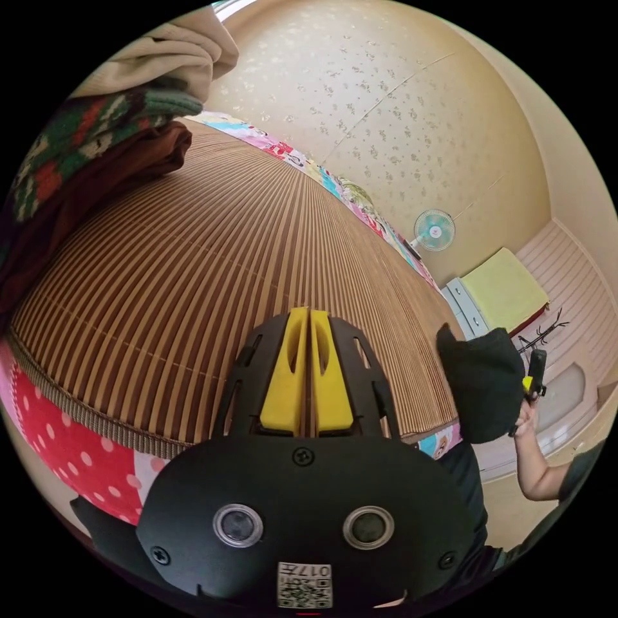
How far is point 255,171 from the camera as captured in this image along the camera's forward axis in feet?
1.28

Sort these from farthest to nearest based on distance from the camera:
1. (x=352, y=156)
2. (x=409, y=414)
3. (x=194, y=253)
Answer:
(x=352, y=156) > (x=409, y=414) > (x=194, y=253)

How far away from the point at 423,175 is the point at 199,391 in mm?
2188

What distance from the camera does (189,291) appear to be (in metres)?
0.13

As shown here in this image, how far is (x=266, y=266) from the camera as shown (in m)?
0.21

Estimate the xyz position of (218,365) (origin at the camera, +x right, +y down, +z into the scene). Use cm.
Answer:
(-6.7, 3.6, 11.8)

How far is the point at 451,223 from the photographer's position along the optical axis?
1295 millimetres

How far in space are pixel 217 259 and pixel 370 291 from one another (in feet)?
1.00

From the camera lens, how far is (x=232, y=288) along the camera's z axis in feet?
0.54

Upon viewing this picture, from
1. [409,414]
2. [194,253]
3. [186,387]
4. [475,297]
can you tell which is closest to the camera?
[186,387]

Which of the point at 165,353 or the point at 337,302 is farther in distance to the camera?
the point at 337,302

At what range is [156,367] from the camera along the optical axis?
0.289ft

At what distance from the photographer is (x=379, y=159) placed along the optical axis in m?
1.23

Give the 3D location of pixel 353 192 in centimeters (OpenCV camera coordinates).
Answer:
(31.2, -93.6, 117.1)

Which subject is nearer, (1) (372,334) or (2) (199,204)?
(2) (199,204)

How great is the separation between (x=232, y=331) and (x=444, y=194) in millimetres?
2321

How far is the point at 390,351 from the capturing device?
29.1 centimetres

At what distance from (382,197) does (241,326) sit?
6.424 feet

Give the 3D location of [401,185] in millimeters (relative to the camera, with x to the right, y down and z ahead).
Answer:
(879, -1285, 1383)

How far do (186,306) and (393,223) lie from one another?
2.11m

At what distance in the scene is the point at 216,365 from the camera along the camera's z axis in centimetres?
11.7

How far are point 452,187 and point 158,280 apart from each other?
7.878 ft

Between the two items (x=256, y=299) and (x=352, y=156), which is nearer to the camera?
(x=256, y=299)
